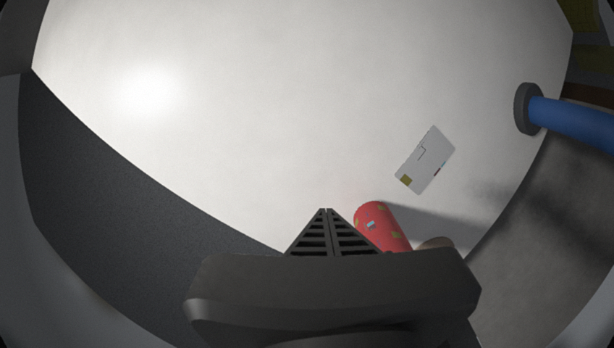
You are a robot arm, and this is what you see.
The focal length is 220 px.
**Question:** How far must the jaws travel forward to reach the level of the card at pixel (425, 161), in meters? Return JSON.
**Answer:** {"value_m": 0.134}

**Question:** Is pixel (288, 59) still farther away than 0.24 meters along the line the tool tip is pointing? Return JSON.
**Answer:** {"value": false}

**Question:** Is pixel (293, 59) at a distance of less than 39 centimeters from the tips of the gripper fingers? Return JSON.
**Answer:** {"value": true}

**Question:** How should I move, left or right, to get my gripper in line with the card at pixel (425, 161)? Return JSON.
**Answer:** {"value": "right"}

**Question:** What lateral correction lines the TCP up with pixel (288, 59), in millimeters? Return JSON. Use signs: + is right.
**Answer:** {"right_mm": -33}

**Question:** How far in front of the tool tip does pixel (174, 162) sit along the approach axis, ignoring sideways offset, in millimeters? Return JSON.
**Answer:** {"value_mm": 139}

